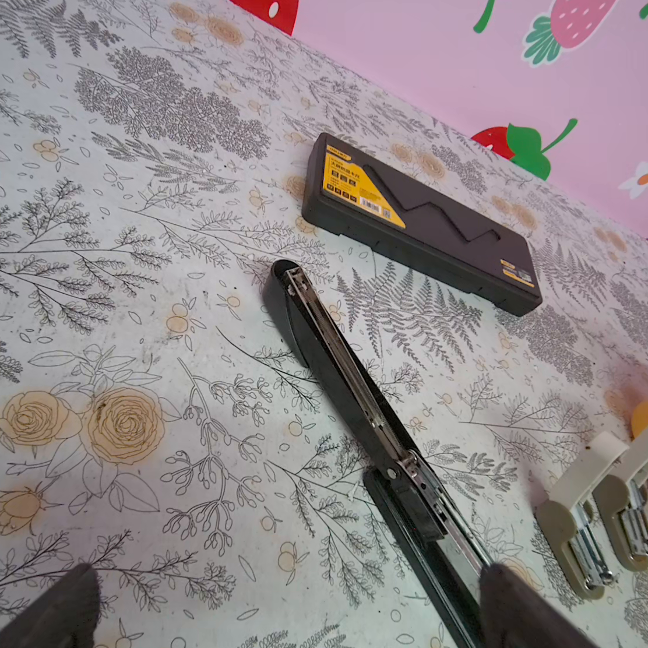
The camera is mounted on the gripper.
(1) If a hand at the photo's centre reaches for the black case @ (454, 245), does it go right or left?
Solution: right
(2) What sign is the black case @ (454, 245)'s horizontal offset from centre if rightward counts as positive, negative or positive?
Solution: positive
